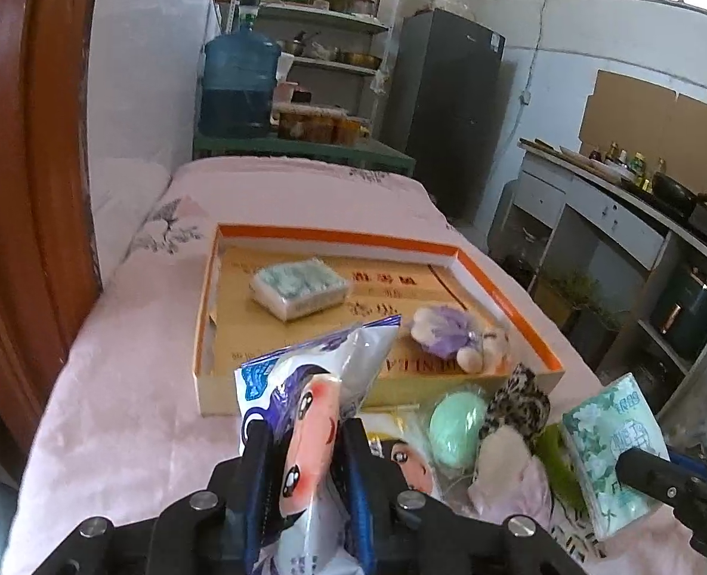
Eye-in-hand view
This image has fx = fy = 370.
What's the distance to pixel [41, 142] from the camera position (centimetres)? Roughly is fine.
17 cm
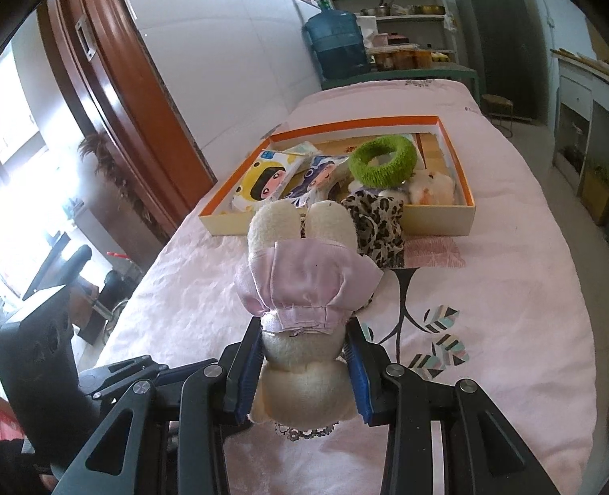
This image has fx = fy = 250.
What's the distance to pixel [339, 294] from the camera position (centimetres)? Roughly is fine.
10 cm
